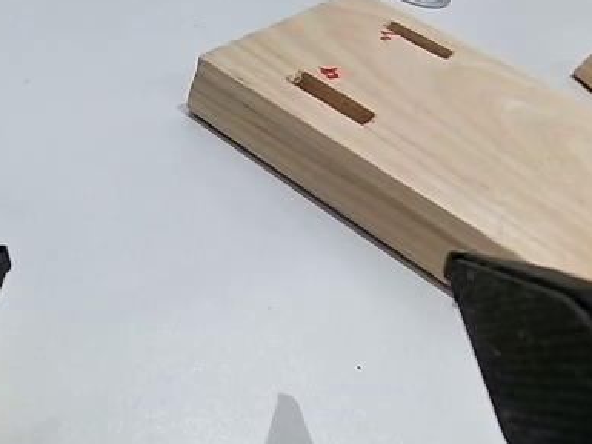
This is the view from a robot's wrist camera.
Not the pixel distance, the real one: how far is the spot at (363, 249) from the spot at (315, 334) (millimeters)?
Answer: 42 mm.
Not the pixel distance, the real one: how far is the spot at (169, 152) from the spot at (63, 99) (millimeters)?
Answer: 48 mm.
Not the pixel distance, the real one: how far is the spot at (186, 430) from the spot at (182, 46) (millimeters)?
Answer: 179 mm.
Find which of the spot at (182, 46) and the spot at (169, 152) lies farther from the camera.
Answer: The spot at (182, 46).
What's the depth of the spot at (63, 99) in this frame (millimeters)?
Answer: 177 mm.
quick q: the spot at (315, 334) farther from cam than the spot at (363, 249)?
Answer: No.
